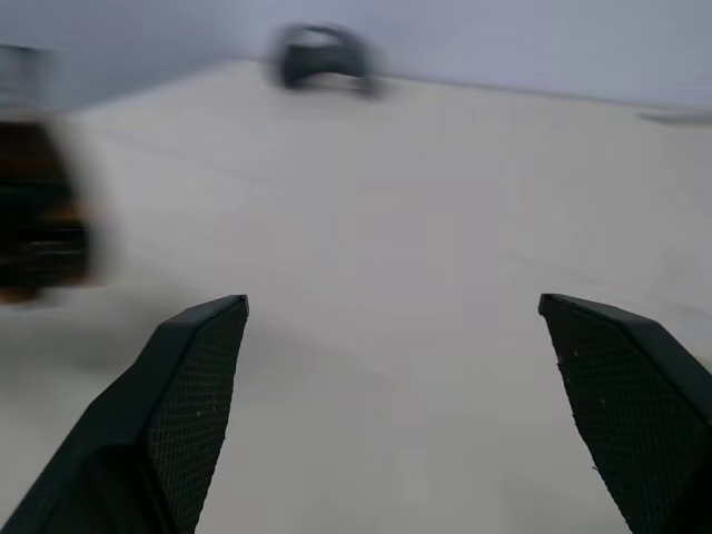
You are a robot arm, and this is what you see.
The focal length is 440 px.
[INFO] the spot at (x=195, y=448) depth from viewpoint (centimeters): 7.0
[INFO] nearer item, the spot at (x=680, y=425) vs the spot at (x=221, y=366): spot at (x=680, y=425)
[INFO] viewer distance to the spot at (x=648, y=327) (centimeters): 7.3
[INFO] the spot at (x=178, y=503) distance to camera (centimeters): 6.4
